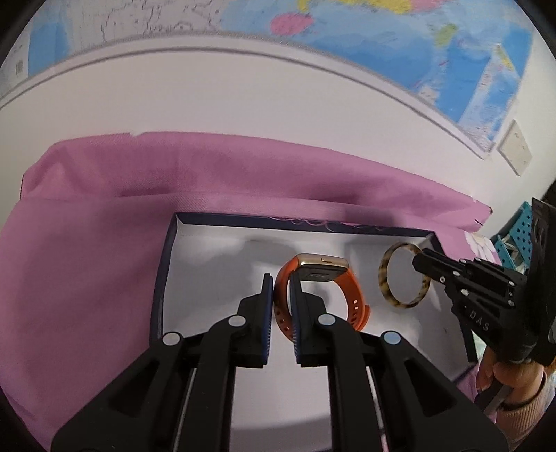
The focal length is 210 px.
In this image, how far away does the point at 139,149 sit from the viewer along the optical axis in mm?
190

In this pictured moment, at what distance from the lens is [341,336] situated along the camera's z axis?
2.54 inches

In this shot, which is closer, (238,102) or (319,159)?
(238,102)

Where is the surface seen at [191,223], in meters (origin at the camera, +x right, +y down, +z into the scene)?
(-0.072, -0.001, 0.165)

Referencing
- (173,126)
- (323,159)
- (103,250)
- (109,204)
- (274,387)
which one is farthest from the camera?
(323,159)

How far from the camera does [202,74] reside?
0.533 ft

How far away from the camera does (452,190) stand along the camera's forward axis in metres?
0.320

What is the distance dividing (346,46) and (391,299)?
0.793 feet

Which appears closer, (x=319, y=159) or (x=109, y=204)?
(x=109, y=204)

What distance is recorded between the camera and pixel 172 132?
0.656 ft

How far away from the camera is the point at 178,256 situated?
6.24 inches

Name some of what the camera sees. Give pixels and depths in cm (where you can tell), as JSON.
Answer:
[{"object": "pink cloth", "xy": [87, 243]}, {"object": "dark blue tray", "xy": [163, 278], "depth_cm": 12.9}, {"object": "orange watch", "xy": [348, 296], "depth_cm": 14.6}]

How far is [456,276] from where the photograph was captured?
0.128 metres

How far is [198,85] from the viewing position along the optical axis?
17.1 cm

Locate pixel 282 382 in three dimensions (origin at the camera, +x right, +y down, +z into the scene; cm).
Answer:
(0.2, 11.3, 12.3)

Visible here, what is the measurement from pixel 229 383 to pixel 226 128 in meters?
0.231

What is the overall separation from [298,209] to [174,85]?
0.182 meters

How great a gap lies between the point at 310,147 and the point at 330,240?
113mm
